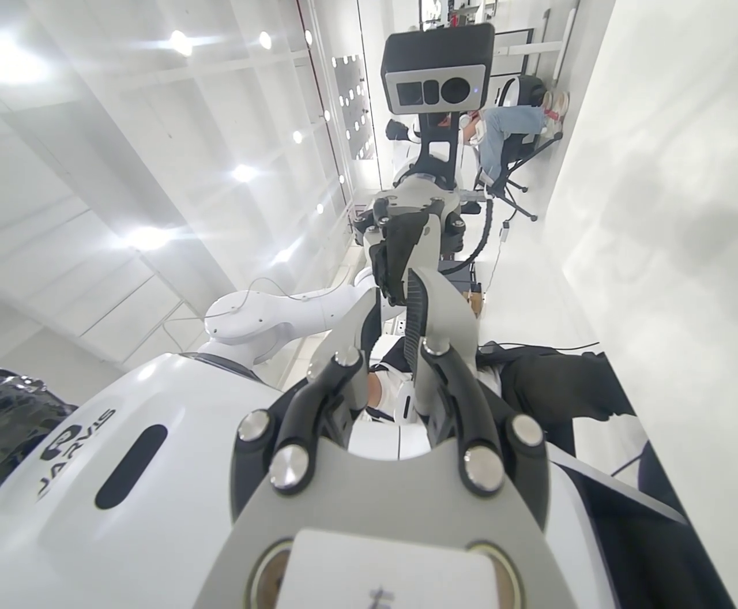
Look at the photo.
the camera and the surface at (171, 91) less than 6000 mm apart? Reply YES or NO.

YES

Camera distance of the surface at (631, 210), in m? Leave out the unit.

0.253

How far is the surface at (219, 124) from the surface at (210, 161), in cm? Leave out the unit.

52.6

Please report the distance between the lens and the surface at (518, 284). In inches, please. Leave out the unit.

113.5

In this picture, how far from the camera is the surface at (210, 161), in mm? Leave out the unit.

3281

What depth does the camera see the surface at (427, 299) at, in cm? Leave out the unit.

9.9

